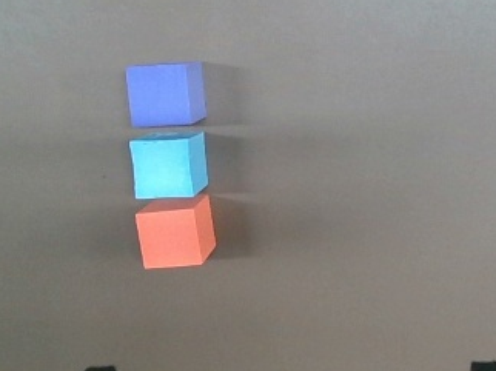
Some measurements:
<question>Tell me the width of the blue block at (165, 93) in the real world.
A. 75mm B. 36mm</question>
<answer>A</answer>
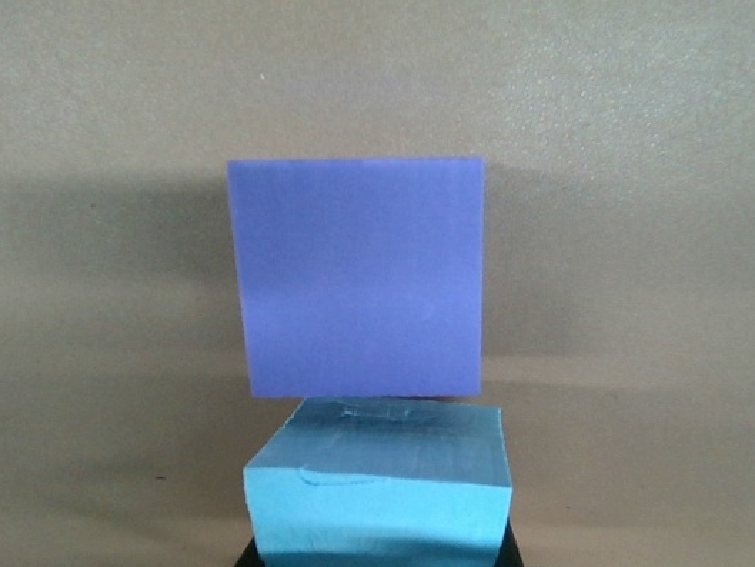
<question>Tell me the width of the purple block at (360, 250) in the real world.
A. 103mm B. 56mm</question>
<answer>B</answer>
